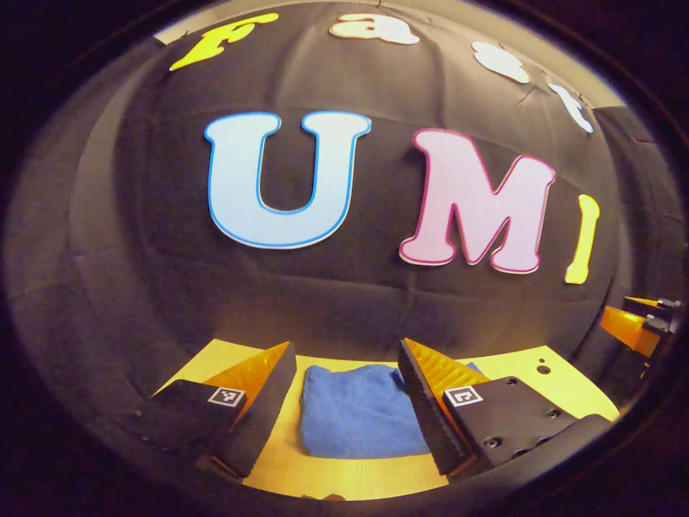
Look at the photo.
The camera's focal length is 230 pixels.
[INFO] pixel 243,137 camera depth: 12.4 inches
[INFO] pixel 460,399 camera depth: 2.2 inches
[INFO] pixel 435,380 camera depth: 3.1 inches
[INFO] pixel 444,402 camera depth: 2.4 inches
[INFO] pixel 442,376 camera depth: 3.2 inches
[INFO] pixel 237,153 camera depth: 12.8 inches
